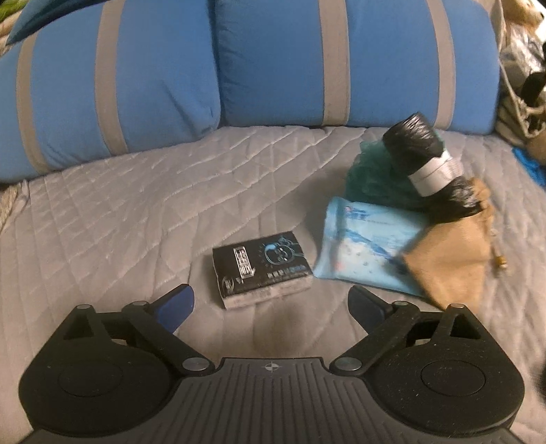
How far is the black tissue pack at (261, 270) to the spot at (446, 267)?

About 5.8 in.

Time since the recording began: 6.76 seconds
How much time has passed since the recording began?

6.76 seconds have passed since the recording began.

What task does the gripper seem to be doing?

Reaching for a small black packet

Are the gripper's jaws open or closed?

The gripper's jaws are open.

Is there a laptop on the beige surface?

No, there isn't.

